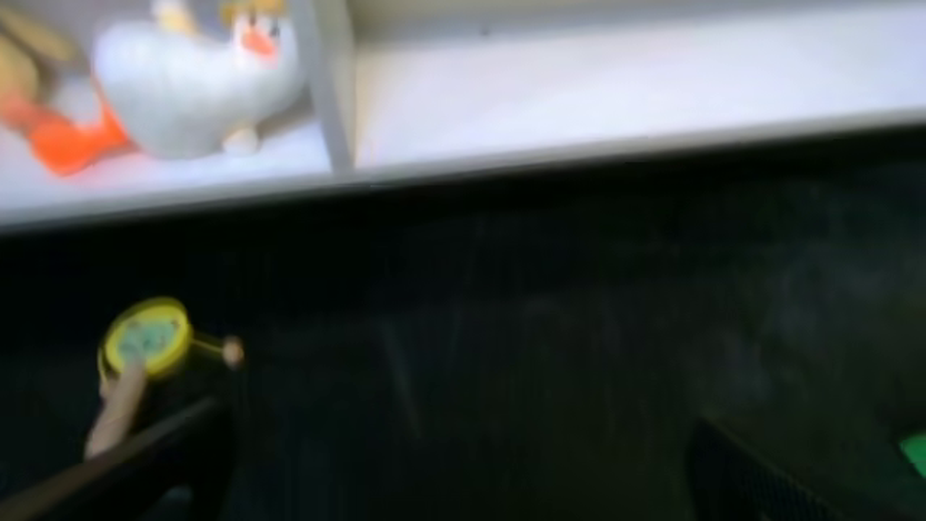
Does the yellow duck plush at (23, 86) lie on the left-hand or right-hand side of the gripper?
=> left
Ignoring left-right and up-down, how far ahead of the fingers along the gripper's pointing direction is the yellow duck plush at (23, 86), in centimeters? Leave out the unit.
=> 16.2
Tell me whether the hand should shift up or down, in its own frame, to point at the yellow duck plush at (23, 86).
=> up
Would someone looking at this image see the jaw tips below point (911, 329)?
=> yes
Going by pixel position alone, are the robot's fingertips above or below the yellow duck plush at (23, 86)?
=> below
